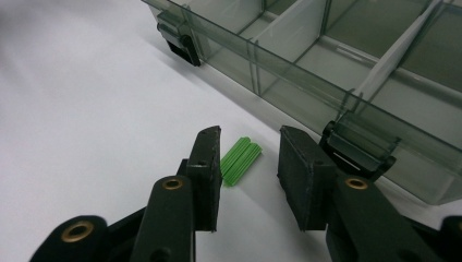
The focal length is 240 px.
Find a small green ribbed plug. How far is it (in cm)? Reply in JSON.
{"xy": [240, 163], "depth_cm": 11.8}
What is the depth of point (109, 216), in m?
0.118
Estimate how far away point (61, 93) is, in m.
0.170
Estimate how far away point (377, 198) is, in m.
0.061
